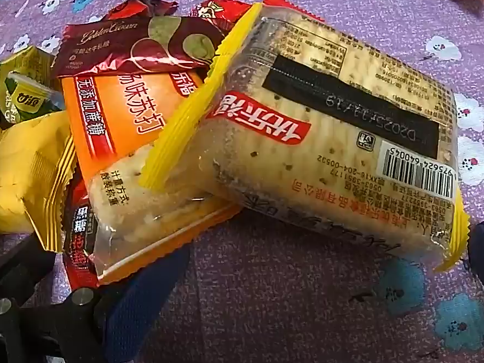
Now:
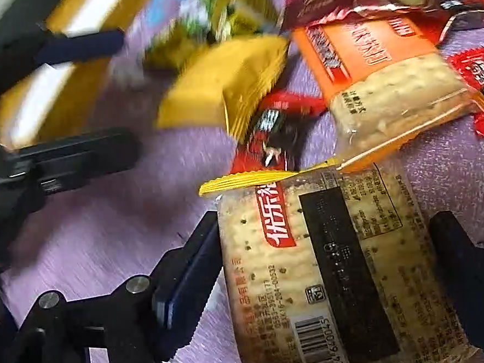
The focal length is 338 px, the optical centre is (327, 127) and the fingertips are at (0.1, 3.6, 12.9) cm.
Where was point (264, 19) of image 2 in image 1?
[50, 88]
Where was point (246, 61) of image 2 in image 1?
[38, 152]
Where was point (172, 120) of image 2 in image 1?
out of view
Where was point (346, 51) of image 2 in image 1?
[115, 112]
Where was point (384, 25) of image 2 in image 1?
[165, 81]
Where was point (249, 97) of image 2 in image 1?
[54, 195]
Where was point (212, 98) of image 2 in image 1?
[15, 206]
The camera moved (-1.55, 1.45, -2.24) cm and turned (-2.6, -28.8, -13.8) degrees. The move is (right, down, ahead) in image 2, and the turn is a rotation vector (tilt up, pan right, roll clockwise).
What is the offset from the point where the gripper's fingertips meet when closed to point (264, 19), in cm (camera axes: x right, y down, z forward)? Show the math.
Match in image 1: (50, 88)
Lens distortion: too large to triangulate
Depth by eye ≈ 19.9 cm
Right of the camera ≈ -3.9 cm
Down from the camera ≈ -6.7 cm
From the fingertips = (right, down, depth) − fingertips = (-3.9, -6.7, 19.9) − (0.1, 3.6, 12.9) = (-4.0, -10.3, 7.0) cm
Is that point where the fingertips would close? no
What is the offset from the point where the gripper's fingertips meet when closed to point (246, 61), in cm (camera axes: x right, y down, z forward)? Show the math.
Match in image 1: (38, 152)
Lens distortion: too large to triangulate
Depth by eye ≈ 16.4 cm
Right of the camera ≈ -4.1 cm
Down from the camera ≈ -3.3 cm
From the fingertips = (right, down, depth) − fingertips = (-4.1, -3.3, 16.4) − (0.1, 3.6, 12.9) = (-4.2, -6.9, 3.5) cm
Is that point where the fingertips would close? no
